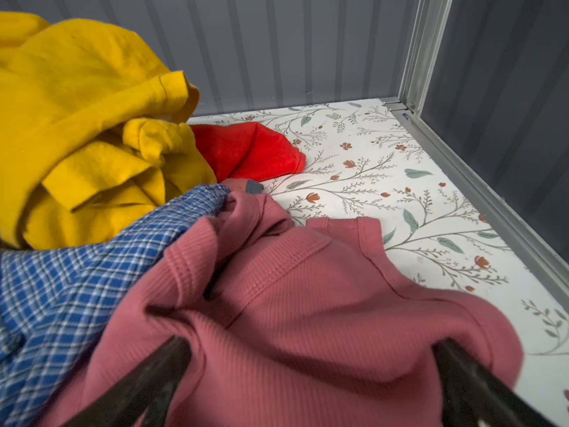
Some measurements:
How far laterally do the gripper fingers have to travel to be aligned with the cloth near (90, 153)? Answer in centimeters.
The side offset from the fingertips to the cloth near (90, 153) works out to 11.0 centimeters to the left.
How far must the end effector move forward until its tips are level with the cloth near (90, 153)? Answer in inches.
Looking down the gripper's axis, the fingertips are behind the cloth near (90, 153) by 2.3 inches.
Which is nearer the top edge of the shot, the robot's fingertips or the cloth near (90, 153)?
The cloth near (90, 153) is closer to the top edge than the robot's fingertips.
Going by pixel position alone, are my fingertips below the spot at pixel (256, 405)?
No.
